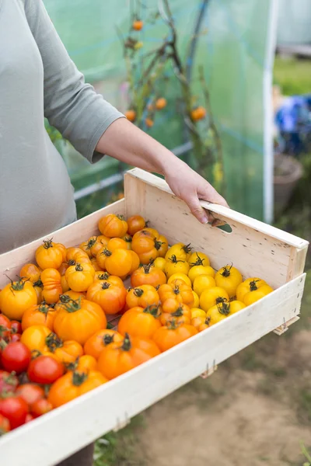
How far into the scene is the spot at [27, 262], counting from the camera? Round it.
139 centimetres from the camera.
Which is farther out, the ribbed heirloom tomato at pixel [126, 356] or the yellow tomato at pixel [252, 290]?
The yellow tomato, I'd say.
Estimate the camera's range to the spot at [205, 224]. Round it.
Maybe 142 centimetres.
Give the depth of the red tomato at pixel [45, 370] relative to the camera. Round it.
113 centimetres from the camera.
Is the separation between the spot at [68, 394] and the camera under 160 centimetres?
yes
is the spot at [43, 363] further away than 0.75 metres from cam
yes
